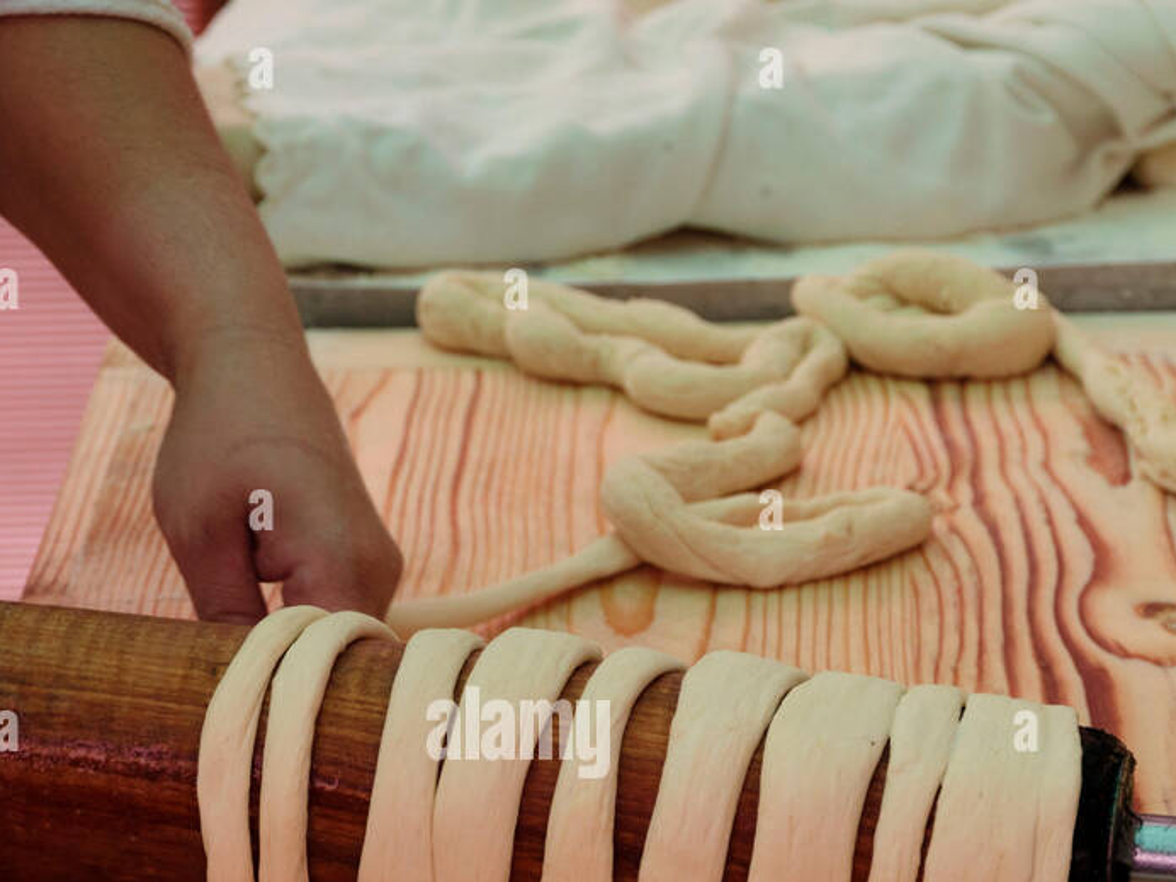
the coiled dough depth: 39.1 in
